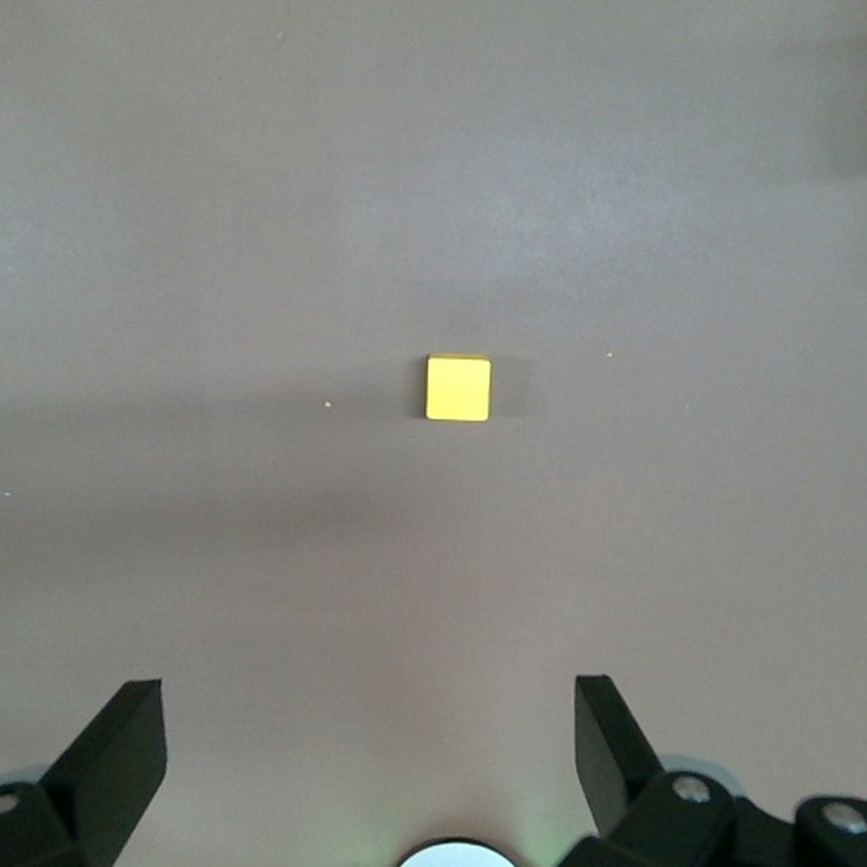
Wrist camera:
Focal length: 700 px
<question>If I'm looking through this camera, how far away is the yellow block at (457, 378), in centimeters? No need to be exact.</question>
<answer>The depth is 57 centimeters.</answer>
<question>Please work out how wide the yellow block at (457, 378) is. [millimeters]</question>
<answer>51 millimeters</answer>
